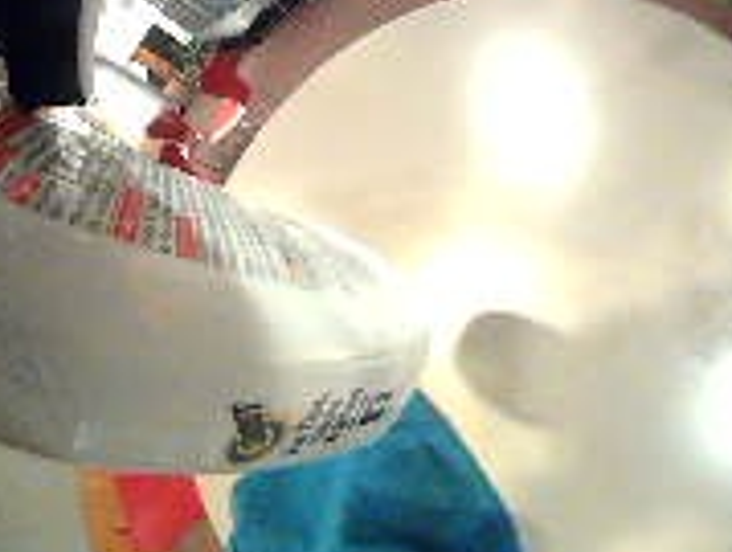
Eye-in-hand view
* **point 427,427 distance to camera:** 24.0 cm
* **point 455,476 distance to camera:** 21.4 cm
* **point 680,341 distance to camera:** 14.1 cm
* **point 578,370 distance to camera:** 18.4 cm
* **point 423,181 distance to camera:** 30.3 cm
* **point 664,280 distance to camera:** 15.5 cm
